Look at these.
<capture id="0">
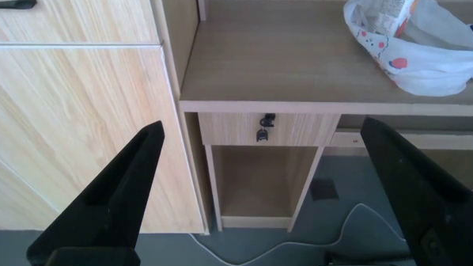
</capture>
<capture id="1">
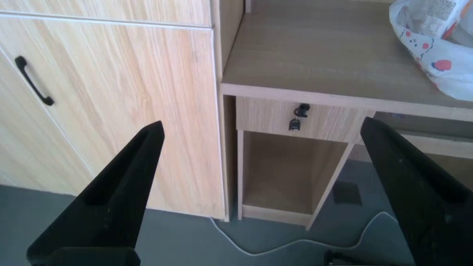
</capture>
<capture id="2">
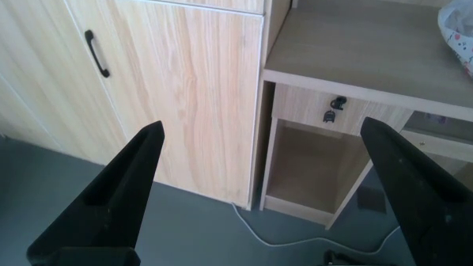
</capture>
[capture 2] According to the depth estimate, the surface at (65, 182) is forty-five inches from the camera.
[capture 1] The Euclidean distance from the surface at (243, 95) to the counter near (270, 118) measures four inches.
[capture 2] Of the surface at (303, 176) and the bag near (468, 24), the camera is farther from the surface at (303, 176).
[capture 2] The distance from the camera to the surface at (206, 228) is forty inches.
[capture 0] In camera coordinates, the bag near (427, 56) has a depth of eighteen inches.
